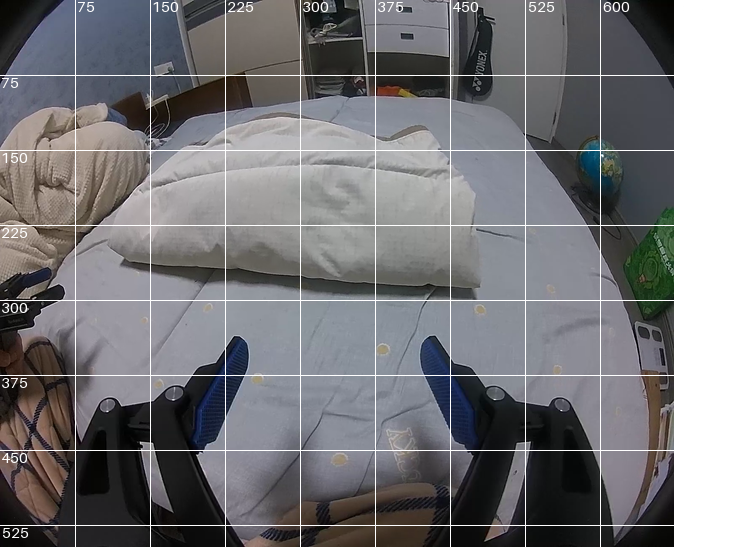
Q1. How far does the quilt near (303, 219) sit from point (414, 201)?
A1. 118 mm

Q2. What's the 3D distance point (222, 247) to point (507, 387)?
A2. 356 mm

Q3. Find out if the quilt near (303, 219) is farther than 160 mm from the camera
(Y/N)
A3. Y

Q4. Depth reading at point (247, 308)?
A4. 294 mm

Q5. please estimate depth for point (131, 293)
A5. 330 mm

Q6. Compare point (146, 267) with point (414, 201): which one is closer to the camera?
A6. point (414, 201)

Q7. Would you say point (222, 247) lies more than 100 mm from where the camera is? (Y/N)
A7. Y

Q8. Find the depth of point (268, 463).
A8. 181 mm

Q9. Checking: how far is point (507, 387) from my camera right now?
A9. 200 mm

